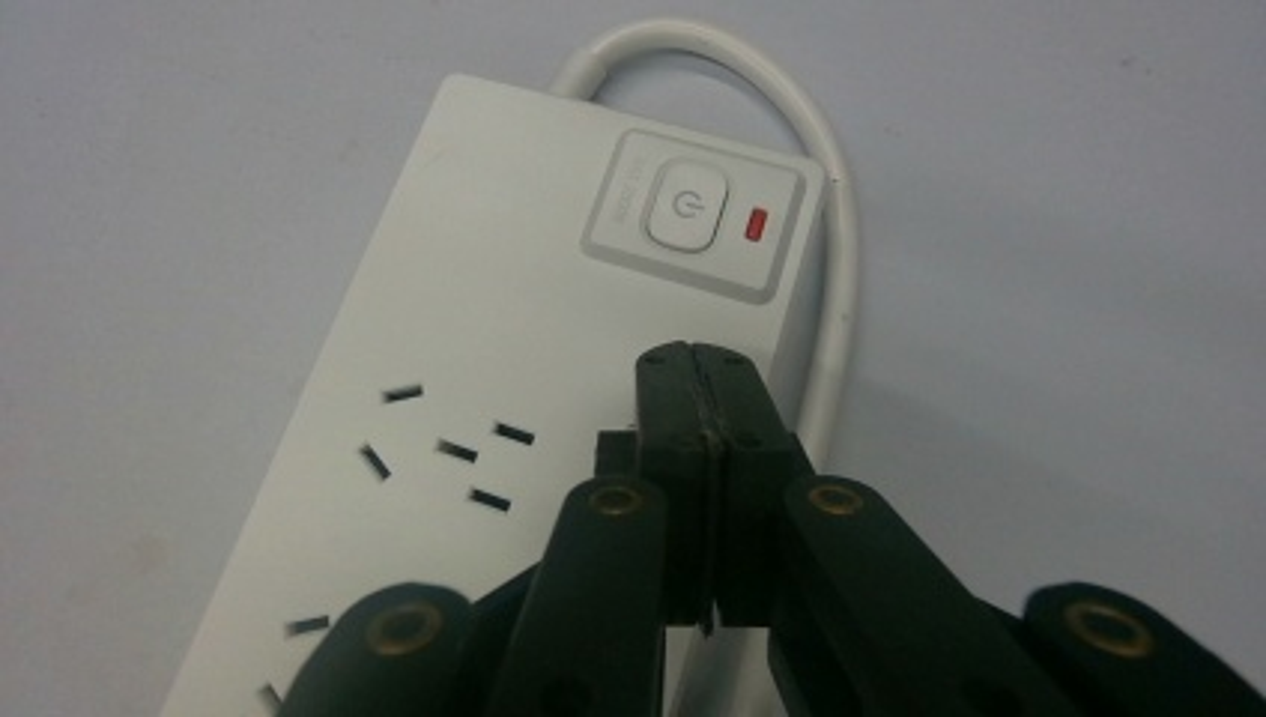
Input: How wide must the gripper open to fit around the power button at (691, 189) (cm)?
Output: 1.3 cm
Input: Find the distance between the power strip at (595, 231) and the power button at (691, 189). In cm, please.
Output: 2.0 cm
Input: I want to know how far the power button at (691, 189) is from the camera. In cm, please.
Output: 12.6 cm
